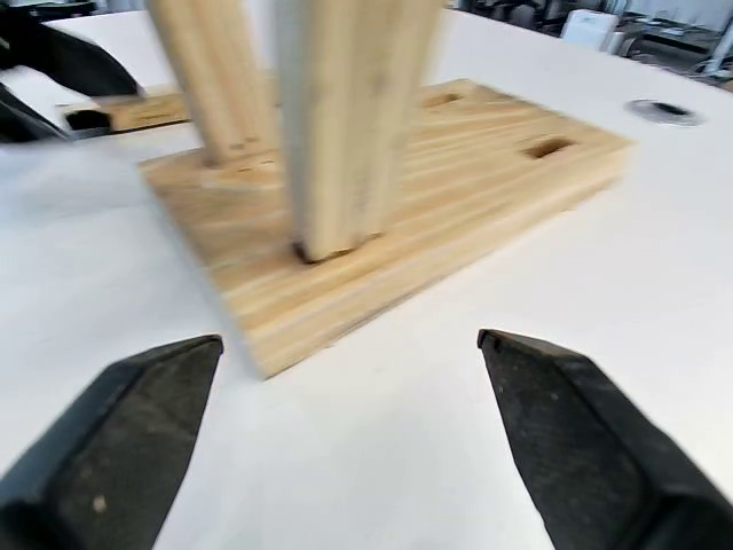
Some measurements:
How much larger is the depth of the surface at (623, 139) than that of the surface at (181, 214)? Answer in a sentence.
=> The additional distance from the camera to the surface at (623, 139), beyond the surface at (181, 214), is 0.051 m.
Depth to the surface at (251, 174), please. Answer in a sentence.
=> In camera coordinates, the surface at (251, 174) has a depth of 0.200 m.
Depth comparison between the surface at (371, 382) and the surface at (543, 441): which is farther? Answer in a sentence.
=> Looking at the surface at (371, 382) and the surface at (543, 441), the one further back is the surface at (371, 382).
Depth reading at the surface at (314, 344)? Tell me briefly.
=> The camera depth at the surface at (314, 344) is 0.141 m.
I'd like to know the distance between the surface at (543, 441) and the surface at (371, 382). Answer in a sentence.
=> The vector from the surface at (543, 441) to the surface at (371, 382) has a length of 0.069 m.
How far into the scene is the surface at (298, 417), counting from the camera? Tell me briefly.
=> The camera depth at the surface at (298, 417) is 0.125 m.
